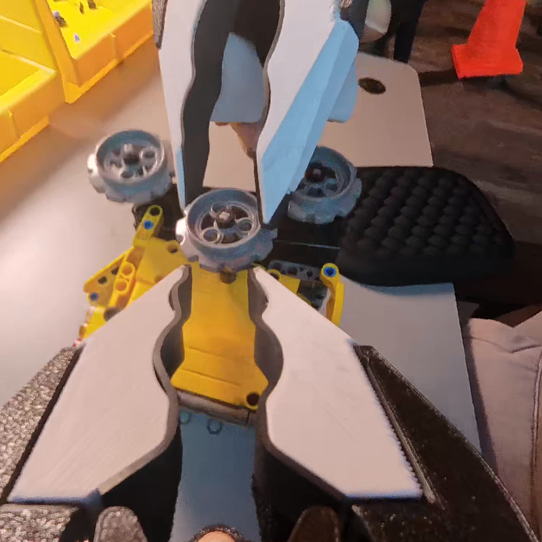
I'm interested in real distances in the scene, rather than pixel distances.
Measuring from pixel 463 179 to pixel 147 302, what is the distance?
386 millimetres

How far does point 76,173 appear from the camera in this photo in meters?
0.328

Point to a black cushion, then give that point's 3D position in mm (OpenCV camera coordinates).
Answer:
(425,224), at (127, -36, 358)

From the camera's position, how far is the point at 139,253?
0.546ft

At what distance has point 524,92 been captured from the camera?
2323mm

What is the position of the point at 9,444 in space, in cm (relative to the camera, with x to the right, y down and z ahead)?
(-4.9, 3.2, 6.3)

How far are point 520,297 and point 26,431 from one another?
1.594 ft

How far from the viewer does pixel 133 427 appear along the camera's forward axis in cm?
6.9

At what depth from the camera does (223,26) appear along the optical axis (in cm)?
16.0

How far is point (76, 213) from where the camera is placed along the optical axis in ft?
0.994

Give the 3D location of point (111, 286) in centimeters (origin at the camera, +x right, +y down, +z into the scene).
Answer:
(-7.1, 0.7, 16.0)

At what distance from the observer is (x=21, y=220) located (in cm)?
28.7

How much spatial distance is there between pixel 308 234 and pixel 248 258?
0.036 meters

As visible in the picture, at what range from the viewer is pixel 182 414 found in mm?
220
